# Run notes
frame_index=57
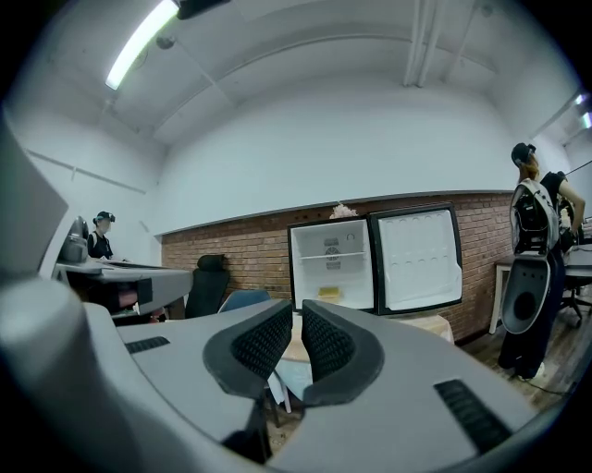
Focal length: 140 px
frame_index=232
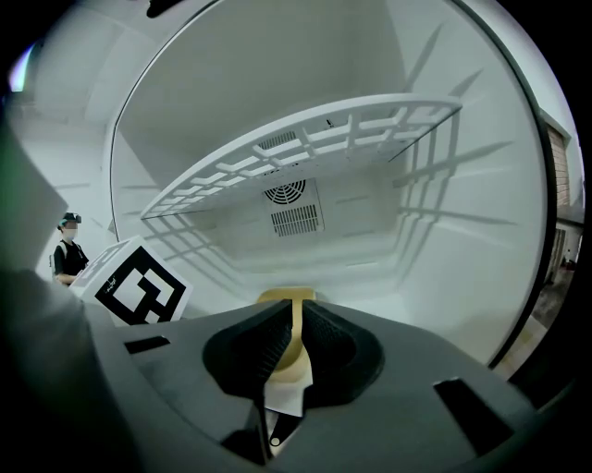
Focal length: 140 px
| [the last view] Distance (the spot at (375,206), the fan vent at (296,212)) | 5.8 inches. |
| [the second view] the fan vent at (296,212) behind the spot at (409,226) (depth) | 4.0 inches. |
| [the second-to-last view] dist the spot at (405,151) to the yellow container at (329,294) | 48.5 inches. |
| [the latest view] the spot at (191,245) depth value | 9.2 inches. |
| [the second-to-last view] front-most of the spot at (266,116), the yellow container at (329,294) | The yellow container at (329,294). |
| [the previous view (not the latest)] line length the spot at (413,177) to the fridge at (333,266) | 36.1 inches. |
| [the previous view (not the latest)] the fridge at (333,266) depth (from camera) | 34.9 inches. |
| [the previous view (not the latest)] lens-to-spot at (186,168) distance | 59.4 inches. |
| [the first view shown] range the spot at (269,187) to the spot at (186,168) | 55.0 inches. |
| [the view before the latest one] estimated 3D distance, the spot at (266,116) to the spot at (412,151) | 56.0 inches. |
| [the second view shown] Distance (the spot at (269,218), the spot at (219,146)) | 8.4 inches. |
